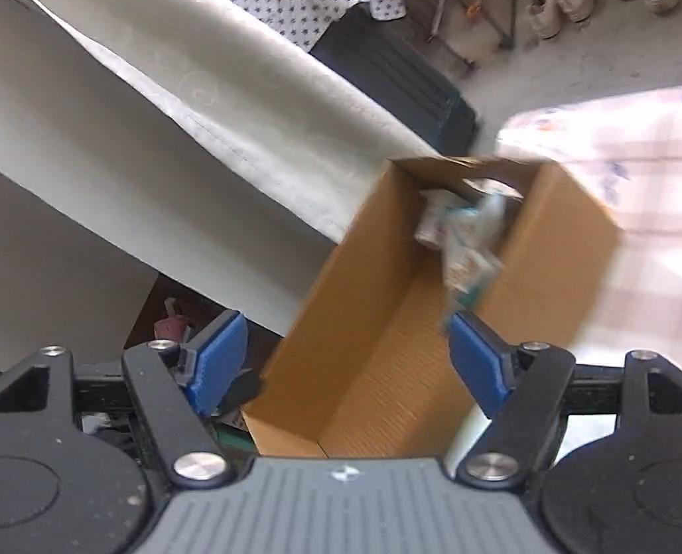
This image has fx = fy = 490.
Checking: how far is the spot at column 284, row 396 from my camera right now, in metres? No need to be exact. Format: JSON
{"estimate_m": 0.63}
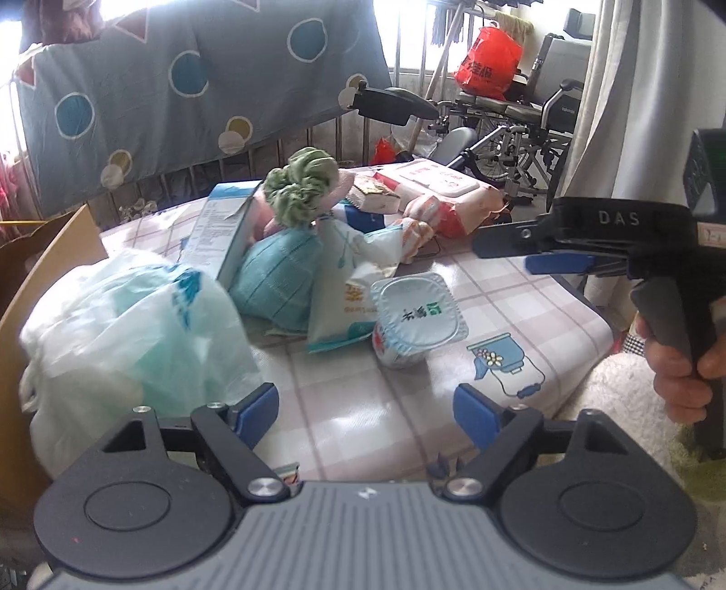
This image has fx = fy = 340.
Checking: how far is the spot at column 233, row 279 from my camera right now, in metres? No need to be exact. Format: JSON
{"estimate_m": 0.32}
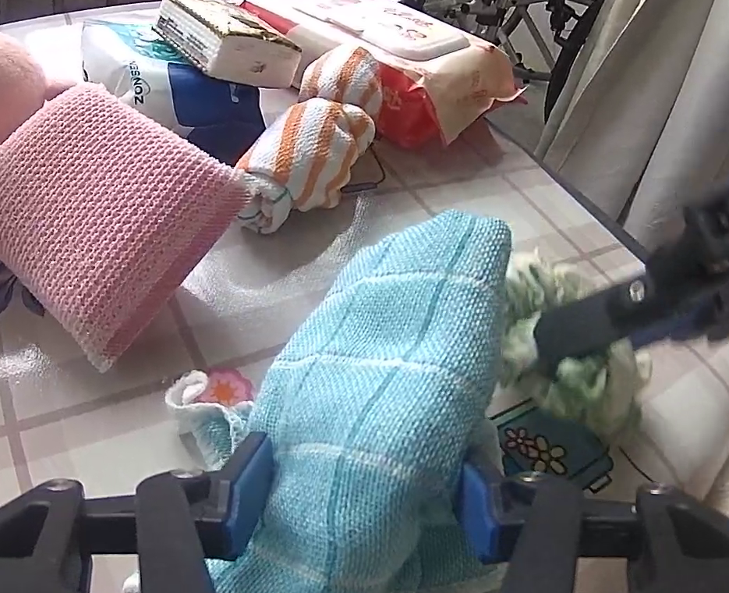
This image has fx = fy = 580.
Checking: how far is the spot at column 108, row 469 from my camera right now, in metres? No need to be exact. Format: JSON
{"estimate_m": 0.17}
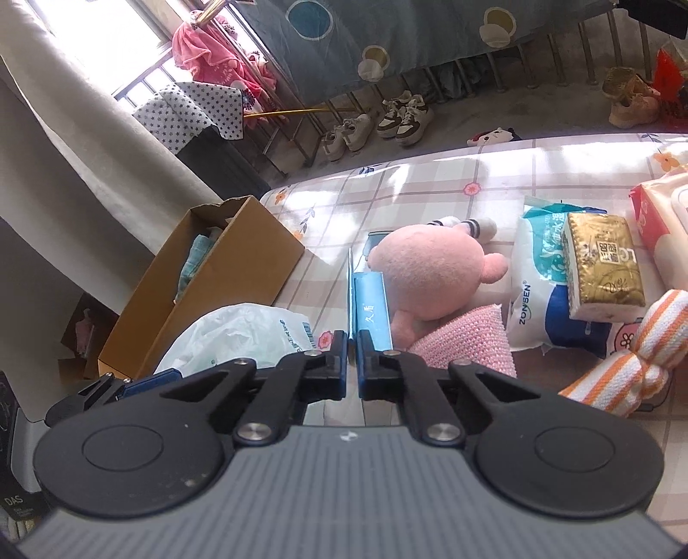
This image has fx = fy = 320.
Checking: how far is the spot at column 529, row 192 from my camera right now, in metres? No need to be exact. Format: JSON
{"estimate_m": 0.31}
